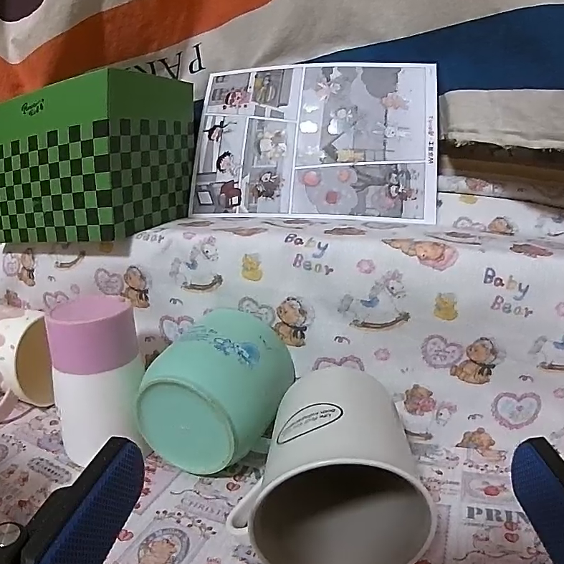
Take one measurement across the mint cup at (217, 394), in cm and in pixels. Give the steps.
True size ≈ 8.2 cm
Opposite edges: (171, 344), (259, 441)
Size in pixels = sqrt((259 - 171)^2 + (441 - 344)^2) = 131 px
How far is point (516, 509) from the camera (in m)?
0.240
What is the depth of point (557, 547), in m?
0.076
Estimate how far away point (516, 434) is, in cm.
29.9
